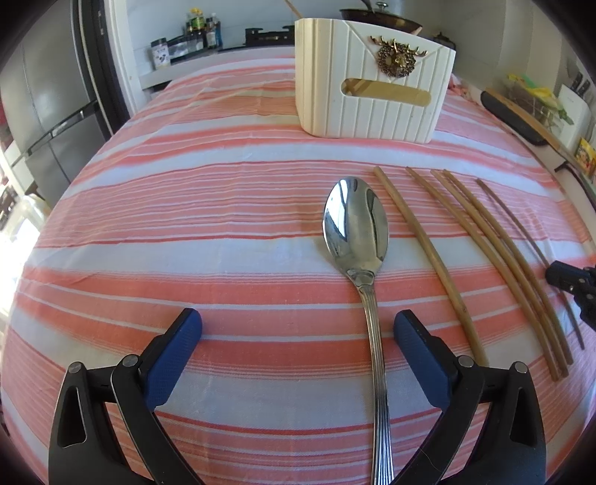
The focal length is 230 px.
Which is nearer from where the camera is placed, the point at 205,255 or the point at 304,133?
the point at 205,255

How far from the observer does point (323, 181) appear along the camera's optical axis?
6.74 inches

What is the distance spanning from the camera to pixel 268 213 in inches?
6.00

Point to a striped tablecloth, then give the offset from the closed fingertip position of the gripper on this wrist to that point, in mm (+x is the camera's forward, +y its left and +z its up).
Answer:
[186,208], offset (26, 82, 63)

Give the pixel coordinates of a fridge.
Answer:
(44, 111)

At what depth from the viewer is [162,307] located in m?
0.113

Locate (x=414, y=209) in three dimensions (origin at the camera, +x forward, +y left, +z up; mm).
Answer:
(155, -89, 28)

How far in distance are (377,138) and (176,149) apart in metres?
0.217

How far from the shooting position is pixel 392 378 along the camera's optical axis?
0.092 m

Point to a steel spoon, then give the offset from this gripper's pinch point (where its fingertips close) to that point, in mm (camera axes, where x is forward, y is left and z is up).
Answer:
(355, 227), offset (-5, -34, 46)

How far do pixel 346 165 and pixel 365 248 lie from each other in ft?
0.304

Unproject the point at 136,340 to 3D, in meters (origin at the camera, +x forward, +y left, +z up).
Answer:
(0.100, 0.090, -0.053)

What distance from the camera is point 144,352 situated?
0.068 m

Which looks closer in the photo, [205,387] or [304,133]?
[205,387]

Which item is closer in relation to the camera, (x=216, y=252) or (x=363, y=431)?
(x=363, y=431)

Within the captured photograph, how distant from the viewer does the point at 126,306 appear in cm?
11.1

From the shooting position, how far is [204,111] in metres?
0.269

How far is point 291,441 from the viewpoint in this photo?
0.246ft

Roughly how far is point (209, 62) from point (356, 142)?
22.43 inches
